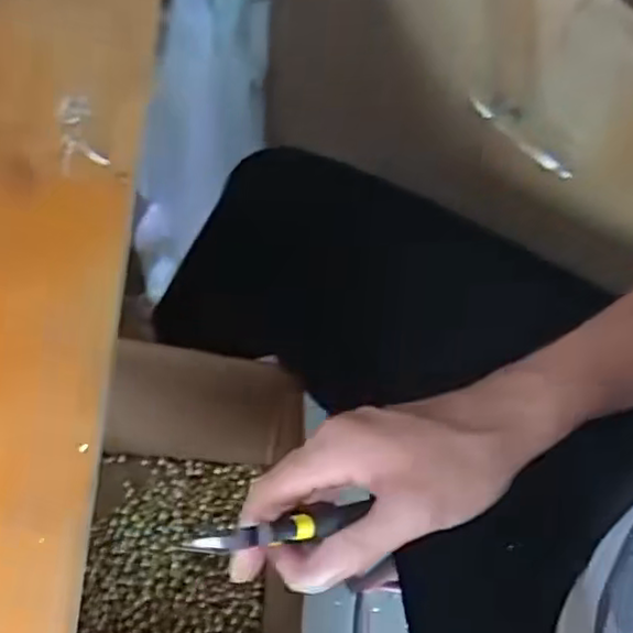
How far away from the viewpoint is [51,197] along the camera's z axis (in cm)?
40.7

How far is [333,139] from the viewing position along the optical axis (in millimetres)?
904

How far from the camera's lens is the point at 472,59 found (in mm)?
649

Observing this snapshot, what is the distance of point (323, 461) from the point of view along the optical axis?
32.1 centimetres

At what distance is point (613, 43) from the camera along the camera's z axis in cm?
55.6

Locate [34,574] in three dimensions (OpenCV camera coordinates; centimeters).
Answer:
(-12.9, 11.7, 30.0)

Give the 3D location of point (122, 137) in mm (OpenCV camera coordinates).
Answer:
(-114, -99, 430)

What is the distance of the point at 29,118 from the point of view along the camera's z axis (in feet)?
1.412

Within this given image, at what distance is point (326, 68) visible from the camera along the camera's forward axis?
81.5 centimetres

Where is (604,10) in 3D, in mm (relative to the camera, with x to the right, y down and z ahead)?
(165, -178, 547)

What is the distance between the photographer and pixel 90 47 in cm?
45.4

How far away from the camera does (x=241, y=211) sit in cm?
61.6
